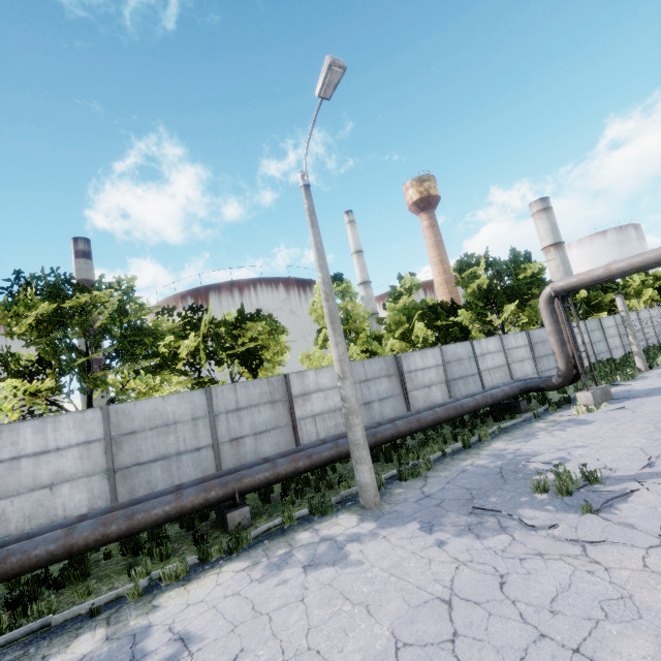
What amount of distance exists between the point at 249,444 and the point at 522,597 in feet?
29.6

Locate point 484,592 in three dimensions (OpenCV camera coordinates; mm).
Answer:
(2077, 3522, 4445)

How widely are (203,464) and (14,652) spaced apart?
5.61 meters

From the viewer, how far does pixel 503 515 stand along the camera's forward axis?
6.33 m

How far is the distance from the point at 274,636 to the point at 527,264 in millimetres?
24538

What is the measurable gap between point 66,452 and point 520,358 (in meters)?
22.7

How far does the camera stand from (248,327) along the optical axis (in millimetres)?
15391

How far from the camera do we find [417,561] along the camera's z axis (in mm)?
5441

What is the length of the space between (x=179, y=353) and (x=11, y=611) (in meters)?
8.78

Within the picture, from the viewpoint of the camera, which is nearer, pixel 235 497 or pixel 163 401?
pixel 235 497

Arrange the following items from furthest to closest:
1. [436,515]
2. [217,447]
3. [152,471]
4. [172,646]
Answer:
[217,447] > [152,471] > [436,515] > [172,646]

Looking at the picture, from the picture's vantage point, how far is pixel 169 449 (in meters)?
10.3

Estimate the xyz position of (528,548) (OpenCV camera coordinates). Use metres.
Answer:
(3.10, 3.42, 5.18)

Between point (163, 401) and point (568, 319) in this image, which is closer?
point (163, 401)

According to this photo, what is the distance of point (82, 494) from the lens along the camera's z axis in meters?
9.10

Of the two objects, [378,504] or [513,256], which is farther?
[513,256]

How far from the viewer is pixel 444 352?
57.8 ft

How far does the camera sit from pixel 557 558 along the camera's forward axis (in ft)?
15.8

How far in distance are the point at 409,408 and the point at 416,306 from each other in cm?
1337

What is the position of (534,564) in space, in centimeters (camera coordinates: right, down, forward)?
(296, 340, 480)

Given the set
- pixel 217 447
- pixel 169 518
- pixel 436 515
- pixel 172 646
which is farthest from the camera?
pixel 217 447

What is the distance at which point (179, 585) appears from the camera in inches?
245

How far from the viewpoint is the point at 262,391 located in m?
12.1
